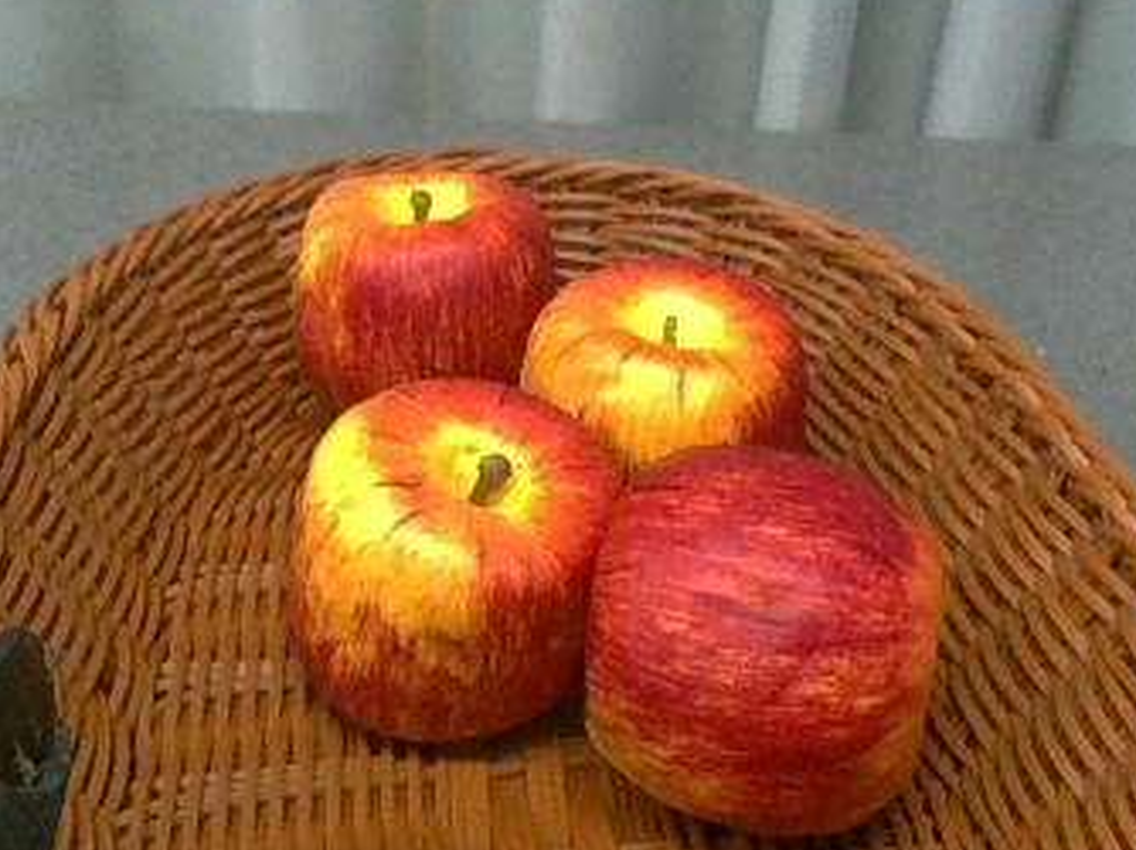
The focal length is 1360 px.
Can the hand, opened 4.7 cm, get around the apple seen at (766, 593)? Answer: No.
Distance of the apple seen at (766, 593) from the lens? Report lengths in cm. A rough figure will do. Digits only. Answer: 23
